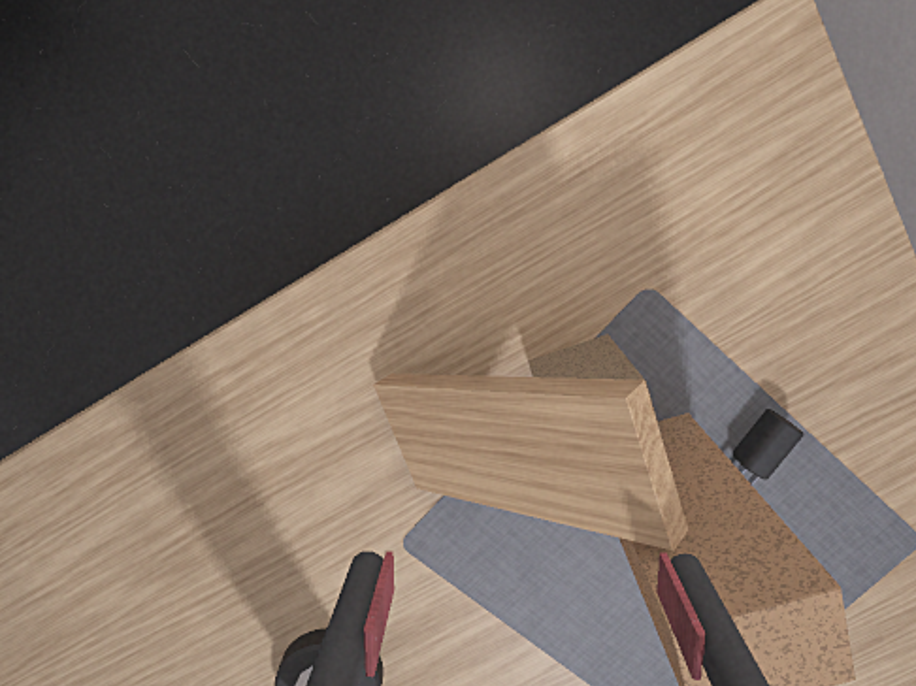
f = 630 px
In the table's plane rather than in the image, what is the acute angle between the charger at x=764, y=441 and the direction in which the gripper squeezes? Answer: 57 degrees
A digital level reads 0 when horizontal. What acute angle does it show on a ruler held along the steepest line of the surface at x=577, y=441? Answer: 45 degrees
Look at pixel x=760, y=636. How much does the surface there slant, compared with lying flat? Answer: 0 degrees
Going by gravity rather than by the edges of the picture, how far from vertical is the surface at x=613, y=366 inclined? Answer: 0 degrees
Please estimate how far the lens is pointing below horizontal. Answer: 73 degrees
